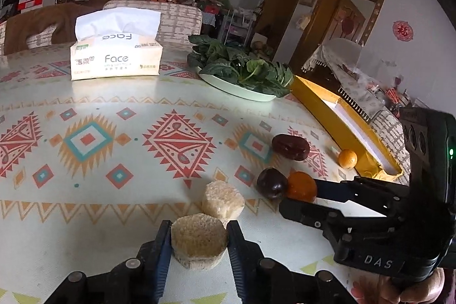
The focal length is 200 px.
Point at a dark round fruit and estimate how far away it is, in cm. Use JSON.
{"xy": [272, 185], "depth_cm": 16.2}
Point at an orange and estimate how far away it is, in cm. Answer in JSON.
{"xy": [300, 183], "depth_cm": 16.7}
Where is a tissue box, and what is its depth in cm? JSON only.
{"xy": [120, 53], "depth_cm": 22.3}
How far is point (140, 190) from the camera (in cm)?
14.7
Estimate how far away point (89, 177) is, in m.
0.141
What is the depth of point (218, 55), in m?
0.299
